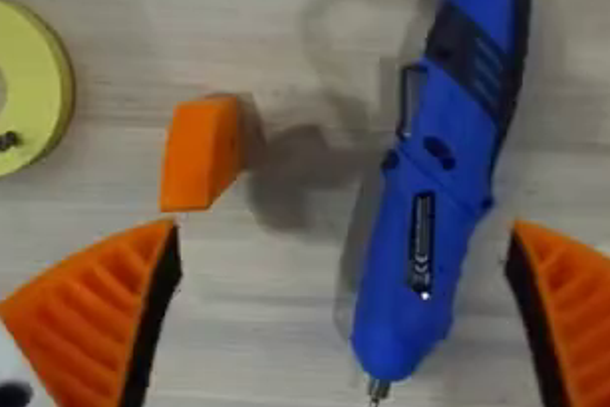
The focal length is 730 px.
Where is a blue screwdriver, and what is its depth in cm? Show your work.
Pixel: (446, 235)
Opposite edges: (382, 168), (491, 195)
Apparent size = √((491 − 382)² + (195 − 168)²) = 112 px
Real size ≈ 5.2 cm
Depth = focal length × real size ÷ apparent size = 730 × 5.2 ÷ 112 = 33.9 cm
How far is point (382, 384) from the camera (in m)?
0.374
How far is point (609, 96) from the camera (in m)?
0.359
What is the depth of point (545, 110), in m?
0.362
